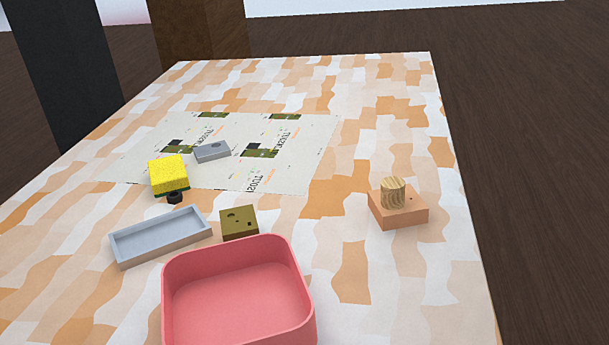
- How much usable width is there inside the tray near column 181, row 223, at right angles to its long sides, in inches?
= 2.8
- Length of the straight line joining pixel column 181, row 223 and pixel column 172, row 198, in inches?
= 3.0
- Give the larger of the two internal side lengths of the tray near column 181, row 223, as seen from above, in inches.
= 5.2
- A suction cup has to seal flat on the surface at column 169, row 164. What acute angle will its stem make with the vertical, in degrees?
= 0
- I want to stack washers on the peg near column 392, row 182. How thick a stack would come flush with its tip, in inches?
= 1.5
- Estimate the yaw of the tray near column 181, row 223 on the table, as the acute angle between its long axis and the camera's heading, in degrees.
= 63
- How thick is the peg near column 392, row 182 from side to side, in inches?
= 1.5
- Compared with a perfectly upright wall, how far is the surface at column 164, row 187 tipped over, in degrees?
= 1
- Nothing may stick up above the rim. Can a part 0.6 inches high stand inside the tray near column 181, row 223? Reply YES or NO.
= NO
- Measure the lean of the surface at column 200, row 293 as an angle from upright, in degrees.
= 90
